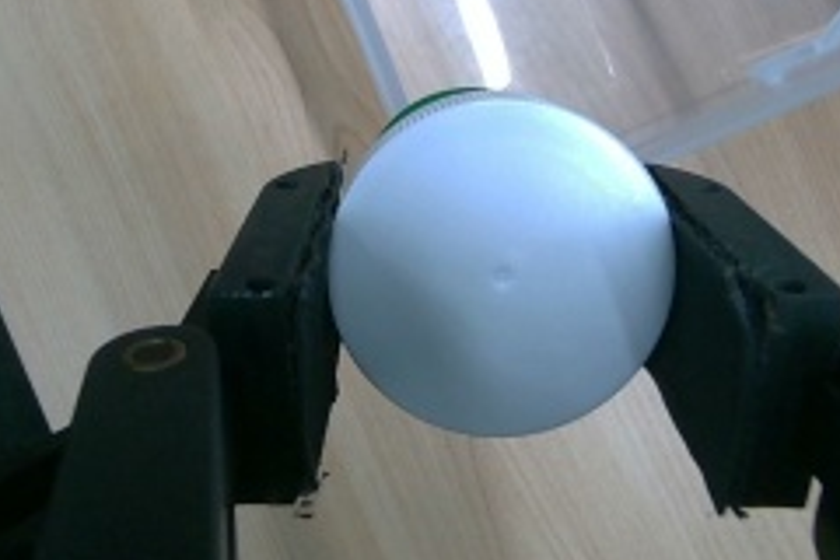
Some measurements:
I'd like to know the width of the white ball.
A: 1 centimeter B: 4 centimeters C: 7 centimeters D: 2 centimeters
B
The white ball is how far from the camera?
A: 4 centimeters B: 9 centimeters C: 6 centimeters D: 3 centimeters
B
